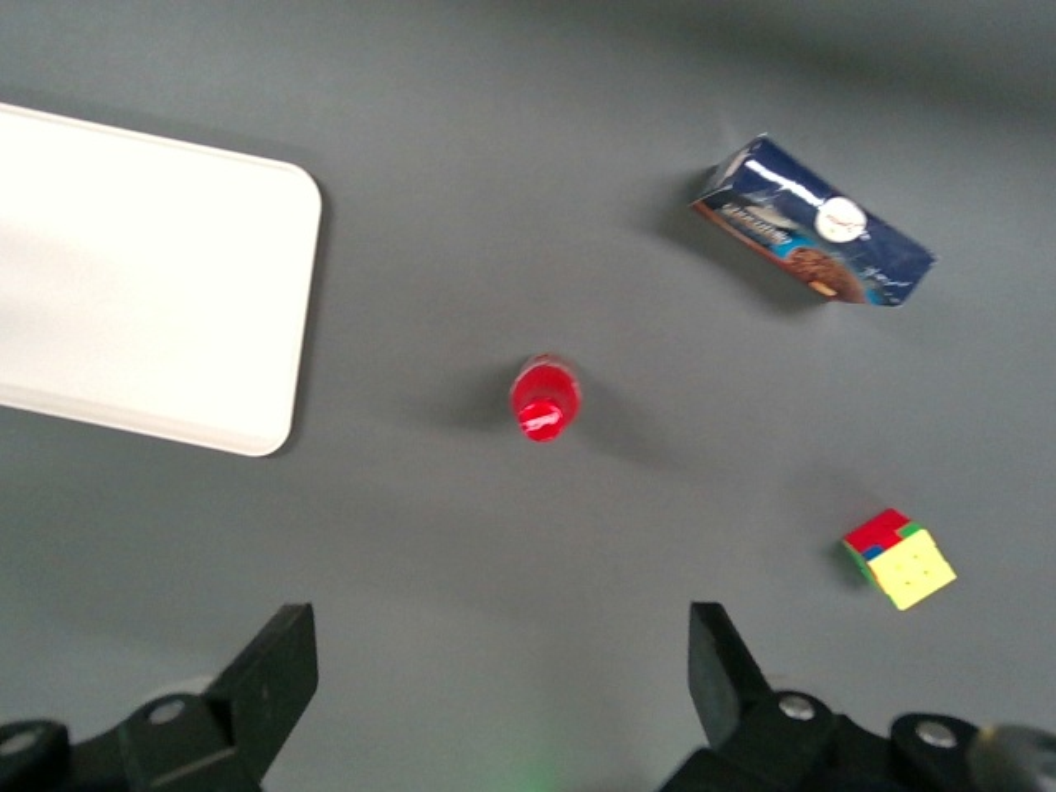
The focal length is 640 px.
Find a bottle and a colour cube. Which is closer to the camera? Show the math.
Bottle: pixel (545, 395), depth ≈ 42.5 cm
Colour cube: pixel (893, 548), depth ≈ 55.1 cm
Comparison: 42.5 < 55.1
Closer: bottle
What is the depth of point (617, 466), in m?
0.60
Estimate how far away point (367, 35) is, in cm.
53.7
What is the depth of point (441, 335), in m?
0.58
